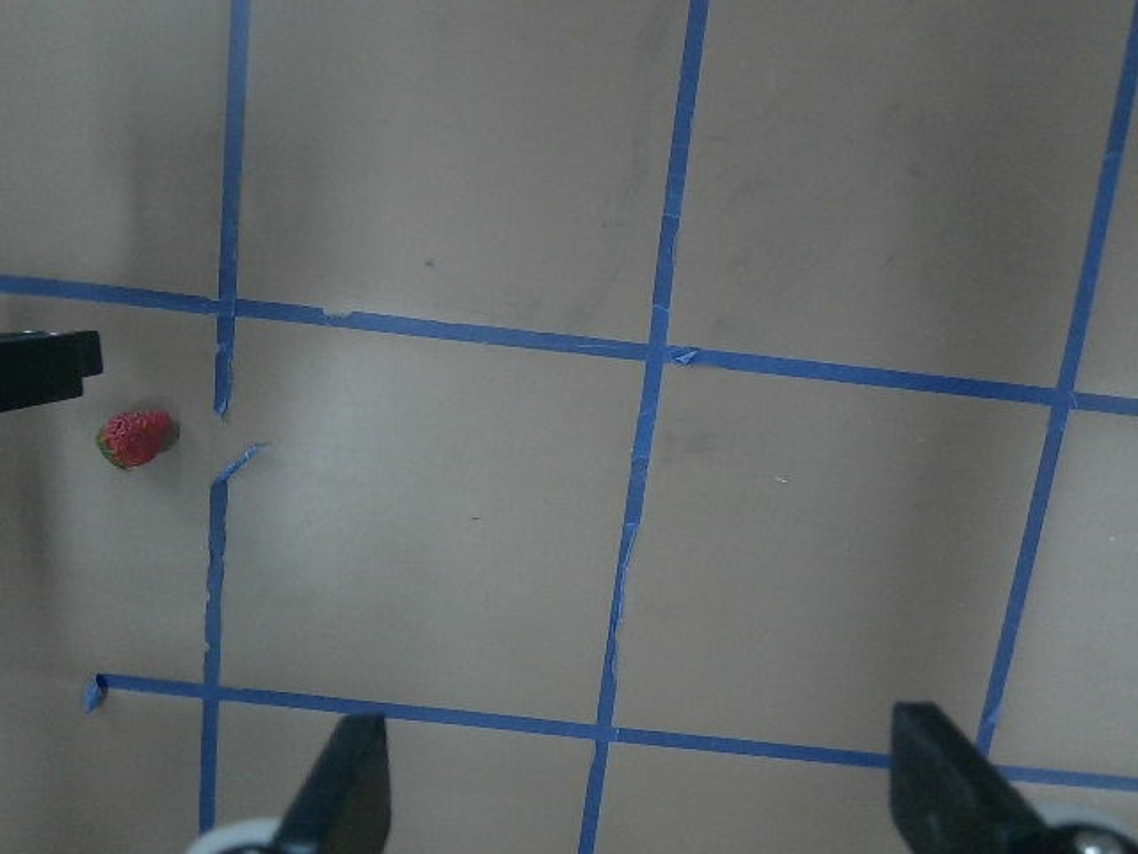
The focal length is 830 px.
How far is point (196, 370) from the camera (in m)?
0.473
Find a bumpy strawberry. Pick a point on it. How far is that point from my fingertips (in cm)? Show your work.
Where the fingertips would meet: pixel (634, 727), depth ≈ 16.0 cm
Bumpy strawberry: pixel (132, 436), depth ≈ 45.4 cm
Forward = object depth - fingertip depth = 45.4 - 16.0 = 29.4 cm
Right of the fingertips ≈ -25.4 cm
Down from the fingertips ≈ -5.4 cm
Distance = sqrt(forward^2 + right^2 + down^2) = sqrt(29.4^2 + (-25.4)^2 + (-5.4)^2) = 39.2 cm
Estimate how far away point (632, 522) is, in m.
0.488
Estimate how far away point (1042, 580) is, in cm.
49.5
